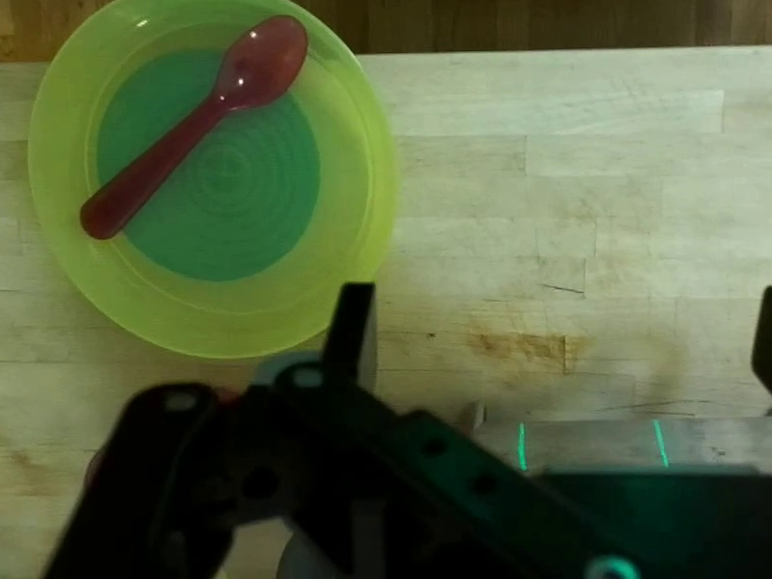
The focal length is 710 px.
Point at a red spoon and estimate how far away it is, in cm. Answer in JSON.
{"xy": [192, 132], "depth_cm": 35.7}
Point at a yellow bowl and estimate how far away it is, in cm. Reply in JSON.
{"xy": [353, 173], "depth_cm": 35.9}
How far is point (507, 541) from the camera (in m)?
0.073
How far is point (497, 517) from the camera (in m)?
0.078
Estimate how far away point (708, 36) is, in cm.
121.1
